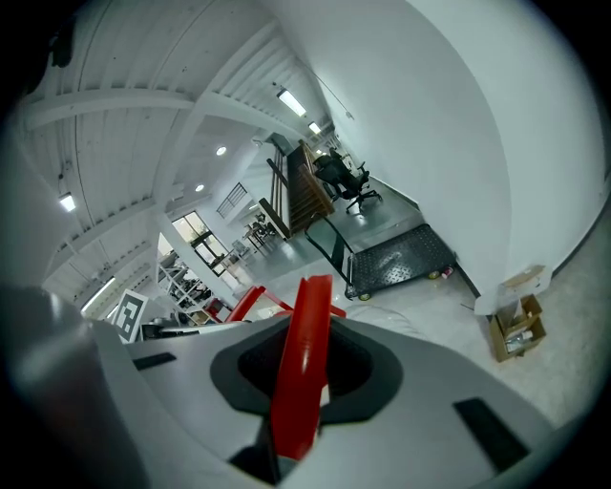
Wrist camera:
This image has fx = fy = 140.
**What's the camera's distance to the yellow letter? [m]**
There isn't a yellow letter in this view.

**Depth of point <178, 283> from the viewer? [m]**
It's 2.54 m away.

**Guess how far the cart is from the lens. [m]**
The camera is 1.17 m from the cart.

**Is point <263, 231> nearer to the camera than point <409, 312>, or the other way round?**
Looks like point <409, 312>.

